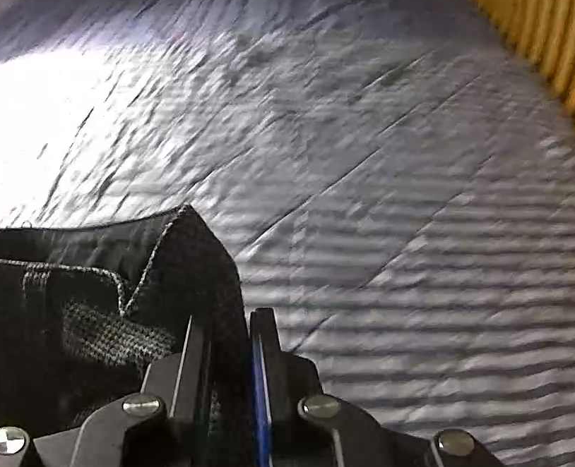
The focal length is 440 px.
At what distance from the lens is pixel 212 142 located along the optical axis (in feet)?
1.689

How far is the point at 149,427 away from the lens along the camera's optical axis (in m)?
0.071

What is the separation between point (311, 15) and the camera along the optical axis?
0.796 metres

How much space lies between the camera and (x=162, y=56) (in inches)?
26.72

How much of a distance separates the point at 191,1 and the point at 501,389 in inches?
37.26

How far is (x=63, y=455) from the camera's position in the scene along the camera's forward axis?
6.4 centimetres

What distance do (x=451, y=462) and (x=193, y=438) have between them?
0.152 feet

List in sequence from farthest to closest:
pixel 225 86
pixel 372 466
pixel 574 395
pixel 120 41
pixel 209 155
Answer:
pixel 120 41 → pixel 225 86 → pixel 209 155 → pixel 574 395 → pixel 372 466

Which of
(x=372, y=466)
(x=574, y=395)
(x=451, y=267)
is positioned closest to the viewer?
(x=372, y=466)

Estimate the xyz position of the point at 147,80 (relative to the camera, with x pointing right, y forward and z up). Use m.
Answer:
(-0.214, 0.622, 0.238)

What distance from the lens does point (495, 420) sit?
0.958ft

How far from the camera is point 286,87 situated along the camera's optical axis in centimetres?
59.7

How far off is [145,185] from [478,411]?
0.401 m

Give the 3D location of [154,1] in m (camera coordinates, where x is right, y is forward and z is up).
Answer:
(-0.304, 0.896, 0.552)

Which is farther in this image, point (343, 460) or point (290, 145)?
point (290, 145)

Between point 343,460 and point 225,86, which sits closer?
point 343,460

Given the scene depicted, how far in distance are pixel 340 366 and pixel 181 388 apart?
26.7 cm

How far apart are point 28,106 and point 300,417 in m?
0.691

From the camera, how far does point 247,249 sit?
16.08 inches

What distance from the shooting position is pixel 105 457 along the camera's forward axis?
60 mm

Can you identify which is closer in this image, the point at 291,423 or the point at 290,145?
the point at 291,423

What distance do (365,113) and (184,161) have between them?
0.243 m

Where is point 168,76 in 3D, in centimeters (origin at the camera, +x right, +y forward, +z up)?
(-18.1, 62.9, 24.4)
